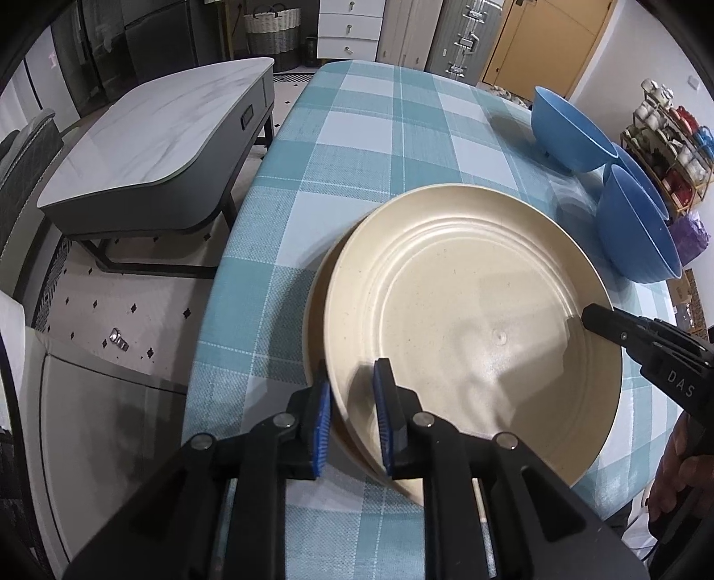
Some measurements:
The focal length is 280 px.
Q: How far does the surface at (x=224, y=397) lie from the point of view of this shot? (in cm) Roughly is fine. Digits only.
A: 14
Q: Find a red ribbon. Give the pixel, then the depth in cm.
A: Red ribbon not visible
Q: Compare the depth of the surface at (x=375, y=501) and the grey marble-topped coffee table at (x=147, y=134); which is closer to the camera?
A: surface at (x=375, y=501)
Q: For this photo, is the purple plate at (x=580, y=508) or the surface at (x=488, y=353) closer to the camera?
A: Not visible
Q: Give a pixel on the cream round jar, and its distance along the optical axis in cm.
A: Not in frame
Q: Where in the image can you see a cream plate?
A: (x=469, y=321)
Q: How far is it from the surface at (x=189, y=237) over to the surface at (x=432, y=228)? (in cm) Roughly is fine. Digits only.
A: 73
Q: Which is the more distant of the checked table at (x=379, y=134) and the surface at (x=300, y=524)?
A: checked table at (x=379, y=134)
